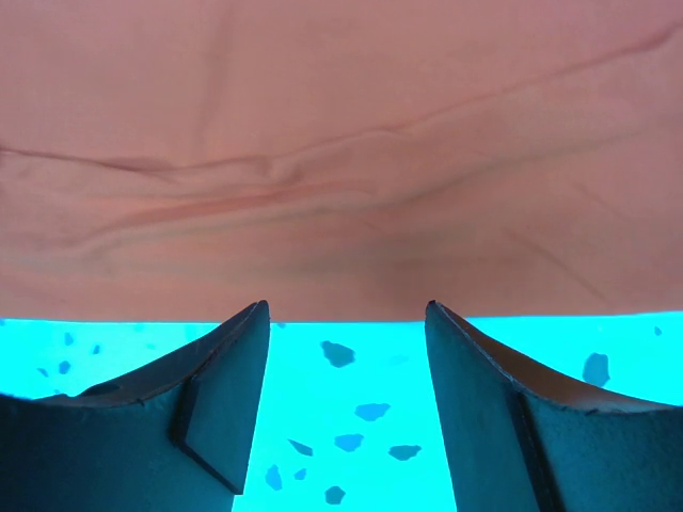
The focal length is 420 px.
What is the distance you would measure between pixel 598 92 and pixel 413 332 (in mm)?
136

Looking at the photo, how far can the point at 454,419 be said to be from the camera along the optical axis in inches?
4.33

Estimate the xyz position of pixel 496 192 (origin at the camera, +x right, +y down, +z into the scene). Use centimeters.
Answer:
(6.7, -3.2, 19.0)

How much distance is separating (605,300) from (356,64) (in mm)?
157

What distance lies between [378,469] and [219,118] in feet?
0.701

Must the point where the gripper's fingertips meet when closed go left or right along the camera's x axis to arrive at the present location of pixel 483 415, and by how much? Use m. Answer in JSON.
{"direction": "right", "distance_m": 0.029}

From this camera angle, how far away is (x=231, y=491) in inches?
4.02

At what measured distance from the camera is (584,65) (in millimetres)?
169

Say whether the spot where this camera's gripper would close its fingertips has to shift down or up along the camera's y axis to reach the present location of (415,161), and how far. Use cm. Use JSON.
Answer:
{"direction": "up", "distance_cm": 6.5}

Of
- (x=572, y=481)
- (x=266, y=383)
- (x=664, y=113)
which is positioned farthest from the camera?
(x=266, y=383)

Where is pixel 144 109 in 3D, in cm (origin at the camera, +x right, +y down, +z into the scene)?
(-10.5, -7.9, 21.3)

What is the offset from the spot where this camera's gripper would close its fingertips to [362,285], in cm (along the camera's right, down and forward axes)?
(0.8, -0.6, 6.7)

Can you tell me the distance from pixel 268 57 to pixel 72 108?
4.52 inches

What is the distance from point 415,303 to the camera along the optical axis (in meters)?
0.213

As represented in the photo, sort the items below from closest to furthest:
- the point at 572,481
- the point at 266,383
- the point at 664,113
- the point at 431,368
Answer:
the point at 572,481
the point at 431,368
the point at 664,113
the point at 266,383

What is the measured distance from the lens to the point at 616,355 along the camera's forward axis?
0.199m

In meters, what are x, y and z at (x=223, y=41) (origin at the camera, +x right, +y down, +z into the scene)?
(-0.060, -0.104, 0.196)

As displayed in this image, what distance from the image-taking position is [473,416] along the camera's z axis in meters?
0.093

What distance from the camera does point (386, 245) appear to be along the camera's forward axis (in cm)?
20.8

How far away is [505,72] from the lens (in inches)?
6.91

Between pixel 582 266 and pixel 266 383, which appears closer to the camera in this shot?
pixel 582 266

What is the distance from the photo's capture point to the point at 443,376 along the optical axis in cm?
12.3

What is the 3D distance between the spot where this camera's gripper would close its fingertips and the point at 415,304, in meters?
0.073

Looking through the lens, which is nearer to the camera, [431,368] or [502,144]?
[431,368]

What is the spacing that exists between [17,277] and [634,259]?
34.7 centimetres

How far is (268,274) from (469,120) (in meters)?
0.126

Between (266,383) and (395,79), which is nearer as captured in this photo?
(395,79)
